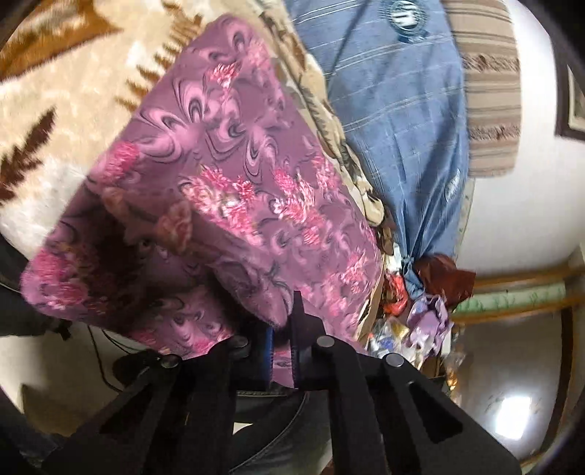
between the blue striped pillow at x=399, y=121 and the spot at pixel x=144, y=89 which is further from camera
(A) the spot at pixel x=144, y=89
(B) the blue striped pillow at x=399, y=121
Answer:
B
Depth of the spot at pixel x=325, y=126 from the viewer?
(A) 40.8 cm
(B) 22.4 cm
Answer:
A
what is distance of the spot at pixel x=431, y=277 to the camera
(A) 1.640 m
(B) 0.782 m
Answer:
B
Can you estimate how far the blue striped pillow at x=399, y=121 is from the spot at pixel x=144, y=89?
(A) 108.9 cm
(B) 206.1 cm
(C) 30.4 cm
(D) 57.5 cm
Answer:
D
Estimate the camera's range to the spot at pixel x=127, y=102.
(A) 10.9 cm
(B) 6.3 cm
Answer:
A
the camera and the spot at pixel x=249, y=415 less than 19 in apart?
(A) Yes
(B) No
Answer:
A
